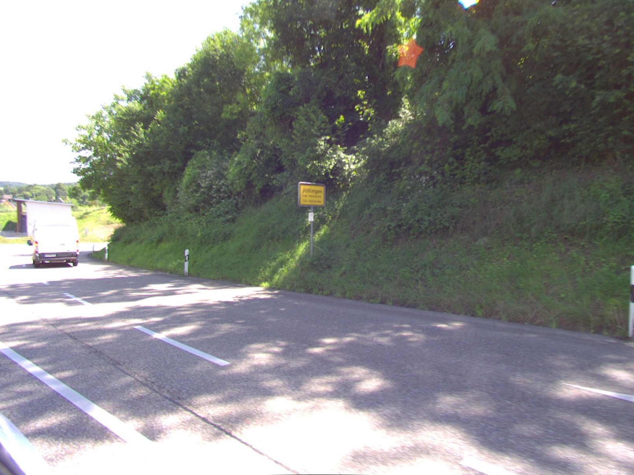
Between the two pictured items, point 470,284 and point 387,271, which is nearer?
point 470,284

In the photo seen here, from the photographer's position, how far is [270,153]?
20.1m

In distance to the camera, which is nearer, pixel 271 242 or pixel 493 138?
pixel 493 138

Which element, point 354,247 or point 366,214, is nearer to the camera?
point 354,247

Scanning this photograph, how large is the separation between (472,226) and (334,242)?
414cm

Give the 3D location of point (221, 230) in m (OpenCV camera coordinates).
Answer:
(-4.42, -0.33, 18.40)

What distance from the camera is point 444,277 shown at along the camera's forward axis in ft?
28.6

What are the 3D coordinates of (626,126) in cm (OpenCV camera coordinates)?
(664, -232, 840)

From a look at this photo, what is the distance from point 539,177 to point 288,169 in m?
10.7

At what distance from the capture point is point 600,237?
7.49m

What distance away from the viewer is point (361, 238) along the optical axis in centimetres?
1196

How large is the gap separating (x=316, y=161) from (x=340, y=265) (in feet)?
14.4

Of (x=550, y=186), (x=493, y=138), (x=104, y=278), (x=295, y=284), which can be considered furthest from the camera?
(x=104, y=278)

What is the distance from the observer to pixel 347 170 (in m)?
14.2

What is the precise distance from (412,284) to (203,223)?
48.4ft

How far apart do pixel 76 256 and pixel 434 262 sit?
19.2 metres

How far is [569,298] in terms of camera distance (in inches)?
267

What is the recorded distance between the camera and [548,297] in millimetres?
6947

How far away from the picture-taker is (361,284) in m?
9.99

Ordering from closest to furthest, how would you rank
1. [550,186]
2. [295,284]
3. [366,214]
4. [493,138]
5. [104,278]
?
1. [550,186]
2. [493,138]
3. [295,284]
4. [366,214]
5. [104,278]

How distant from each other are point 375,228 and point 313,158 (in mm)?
4203

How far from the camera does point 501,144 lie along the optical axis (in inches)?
431

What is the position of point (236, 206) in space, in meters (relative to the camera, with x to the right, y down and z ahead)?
(-4.28, -1.59, 21.17)
